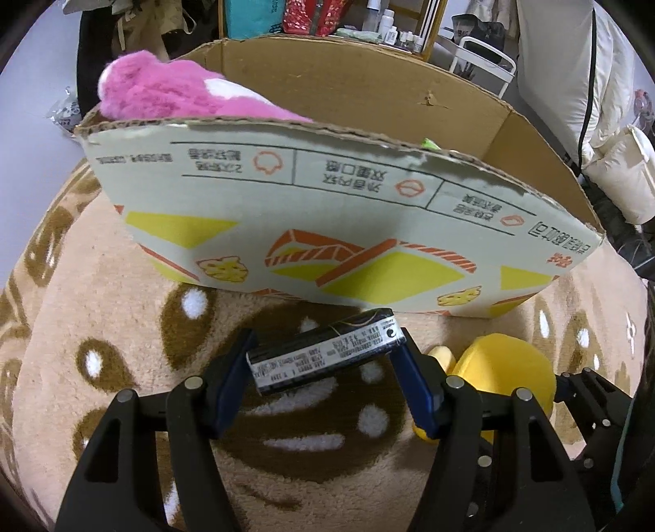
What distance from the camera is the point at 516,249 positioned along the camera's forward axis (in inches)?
3.24

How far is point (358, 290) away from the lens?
0.413ft

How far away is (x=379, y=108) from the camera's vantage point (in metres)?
0.167

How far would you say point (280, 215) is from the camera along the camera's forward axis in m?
0.079

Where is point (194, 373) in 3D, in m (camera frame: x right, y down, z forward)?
(-0.074, 0.061, 0.121)

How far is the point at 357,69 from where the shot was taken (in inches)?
5.53

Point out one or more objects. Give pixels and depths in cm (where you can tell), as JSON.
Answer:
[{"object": "beige rug", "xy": [102, 286]}, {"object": "cardboard box", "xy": [327, 213], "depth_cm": 7.7}, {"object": "pink plush toy", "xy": [163, 90], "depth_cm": 5.4}, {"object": "small dark packet", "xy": [327, 351], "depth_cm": 9.4}, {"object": "white metal rack", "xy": [486, 57]}]

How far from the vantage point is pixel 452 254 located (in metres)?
0.091

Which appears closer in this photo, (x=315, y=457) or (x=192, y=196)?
(x=192, y=196)

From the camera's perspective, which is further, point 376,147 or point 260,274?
point 260,274

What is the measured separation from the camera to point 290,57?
133mm

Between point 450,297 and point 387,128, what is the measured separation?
142 millimetres

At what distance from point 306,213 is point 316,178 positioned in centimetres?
1.5

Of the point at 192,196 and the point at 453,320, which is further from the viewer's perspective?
the point at 453,320

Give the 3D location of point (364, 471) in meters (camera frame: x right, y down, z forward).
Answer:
(0.023, 0.116, 0.107)

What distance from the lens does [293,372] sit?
8.9 centimetres

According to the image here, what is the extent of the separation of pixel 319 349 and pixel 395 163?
71mm

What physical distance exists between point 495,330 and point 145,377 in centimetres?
24.3
